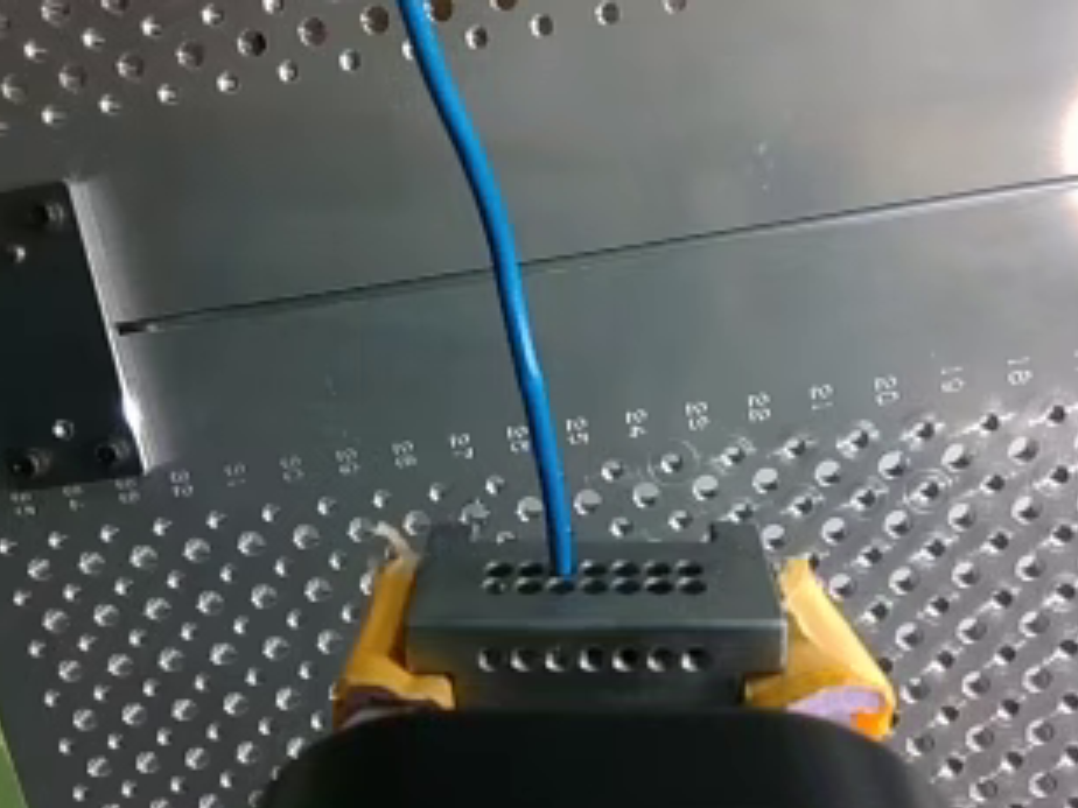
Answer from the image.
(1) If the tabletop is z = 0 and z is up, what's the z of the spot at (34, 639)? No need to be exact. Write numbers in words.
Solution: Zero centimetres.
